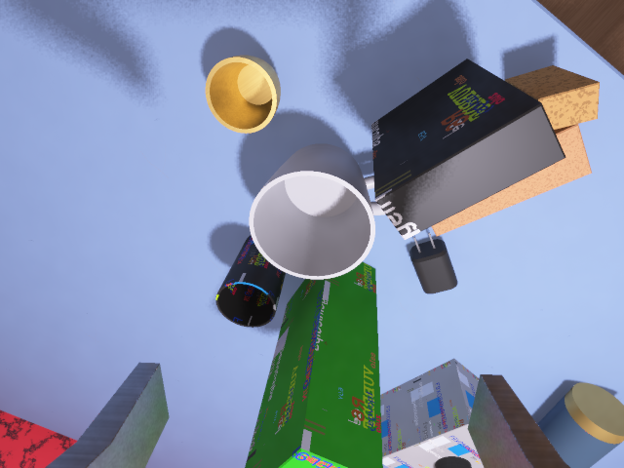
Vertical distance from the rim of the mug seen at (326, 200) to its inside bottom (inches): 2.9
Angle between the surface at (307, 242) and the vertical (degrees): 7
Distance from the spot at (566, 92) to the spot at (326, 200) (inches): 7.2
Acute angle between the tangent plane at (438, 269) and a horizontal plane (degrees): 0
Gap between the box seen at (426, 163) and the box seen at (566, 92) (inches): 0.5
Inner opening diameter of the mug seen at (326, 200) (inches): 3.2
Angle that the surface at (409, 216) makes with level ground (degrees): 0
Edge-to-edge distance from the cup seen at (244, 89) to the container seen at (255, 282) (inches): 4.2
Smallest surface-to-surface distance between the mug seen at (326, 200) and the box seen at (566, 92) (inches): 3.2
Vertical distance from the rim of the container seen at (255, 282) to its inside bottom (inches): 2.9
